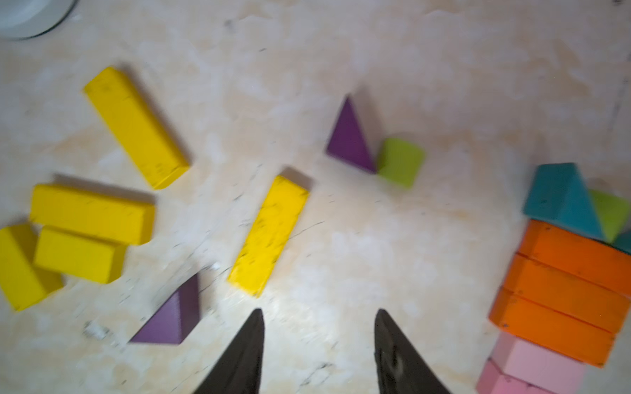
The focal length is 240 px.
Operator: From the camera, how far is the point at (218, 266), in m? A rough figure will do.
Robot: Looks like 0.21 metres.
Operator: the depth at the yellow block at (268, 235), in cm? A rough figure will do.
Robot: 19 centimetres.
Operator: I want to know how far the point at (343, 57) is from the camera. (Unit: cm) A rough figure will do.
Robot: I'd say 20 centimetres.
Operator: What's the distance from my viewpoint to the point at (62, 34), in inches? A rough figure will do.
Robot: 8 inches.
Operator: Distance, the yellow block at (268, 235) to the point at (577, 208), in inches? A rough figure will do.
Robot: My estimate is 9 inches.
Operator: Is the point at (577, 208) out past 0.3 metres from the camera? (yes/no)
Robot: No.
